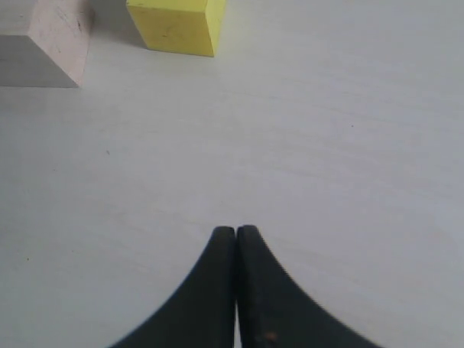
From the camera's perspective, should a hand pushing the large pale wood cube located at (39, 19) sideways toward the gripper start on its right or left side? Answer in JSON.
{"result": "left"}
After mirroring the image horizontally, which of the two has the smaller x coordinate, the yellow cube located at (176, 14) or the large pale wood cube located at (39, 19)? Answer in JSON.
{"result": "the yellow cube"}
